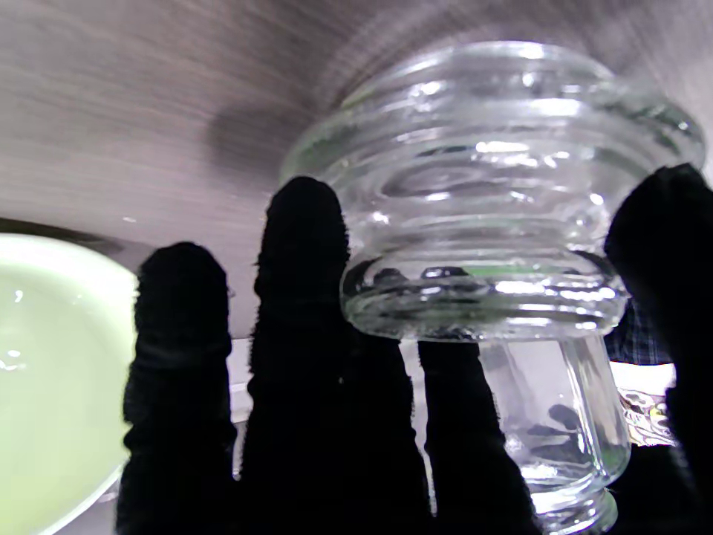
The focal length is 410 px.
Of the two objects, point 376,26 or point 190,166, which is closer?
point 376,26

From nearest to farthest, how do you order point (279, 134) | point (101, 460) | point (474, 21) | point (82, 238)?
1. point (474, 21)
2. point (279, 134)
3. point (82, 238)
4. point (101, 460)

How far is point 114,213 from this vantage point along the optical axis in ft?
0.432

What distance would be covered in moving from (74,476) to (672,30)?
0.242 meters

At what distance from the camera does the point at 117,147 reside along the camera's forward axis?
0.322 feet

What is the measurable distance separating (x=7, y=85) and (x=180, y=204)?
0.060m

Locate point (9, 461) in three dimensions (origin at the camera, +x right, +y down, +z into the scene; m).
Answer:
(-0.142, 0.079, 0.163)

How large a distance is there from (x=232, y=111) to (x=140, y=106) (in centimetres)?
1.9

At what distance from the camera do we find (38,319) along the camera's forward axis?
0.174 m

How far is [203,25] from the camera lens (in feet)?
0.226

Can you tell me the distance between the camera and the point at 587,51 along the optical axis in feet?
0.292

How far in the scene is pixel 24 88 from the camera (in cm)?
7.6

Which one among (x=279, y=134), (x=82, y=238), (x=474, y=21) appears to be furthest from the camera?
(x=82, y=238)

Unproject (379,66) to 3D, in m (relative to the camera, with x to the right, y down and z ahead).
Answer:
(0.005, -0.040, 0.080)

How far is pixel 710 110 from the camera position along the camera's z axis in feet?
0.399

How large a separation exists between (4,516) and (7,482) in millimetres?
13

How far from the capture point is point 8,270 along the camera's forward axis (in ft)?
0.467

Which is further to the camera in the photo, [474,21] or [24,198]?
[24,198]

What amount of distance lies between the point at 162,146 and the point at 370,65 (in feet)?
0.184

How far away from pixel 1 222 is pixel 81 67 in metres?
0.084

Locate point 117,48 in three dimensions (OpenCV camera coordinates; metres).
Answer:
(-0.042, -0.039, 0.071)

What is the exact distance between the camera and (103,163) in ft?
0.340
